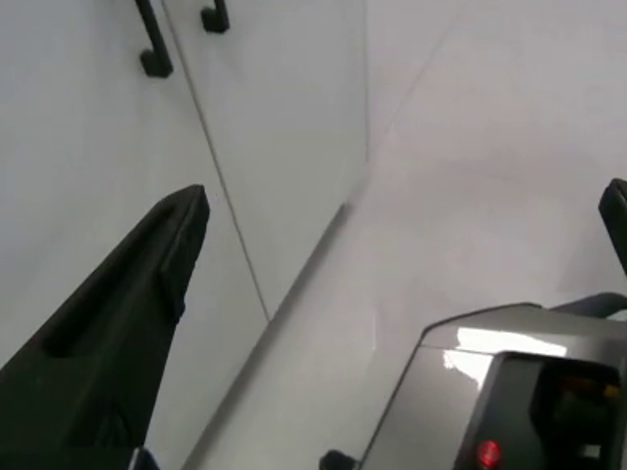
What's the distance to the spot at pixel x=107, y=3 from the camera position?

41.3 cm

distance camera the spot at pixel x=391, y=74

132.0 cm

Find the depth of the spot at pixel x=114, y=42.

42.6 cm

What's the z-distance of the spot at pixel x=170, y=400 from the camera?

62.1 cm

the camera and the spot at pixel x=402, y=47 less than 100 cm apart?

no

Not the pixel distance, the real one: how far is the spot at pixel x=170, y=400 from the spot at pixel x=114, y=42?

39.3 cm

Say the depth of the spot at pixel x=386, y=285.

96.0 cm

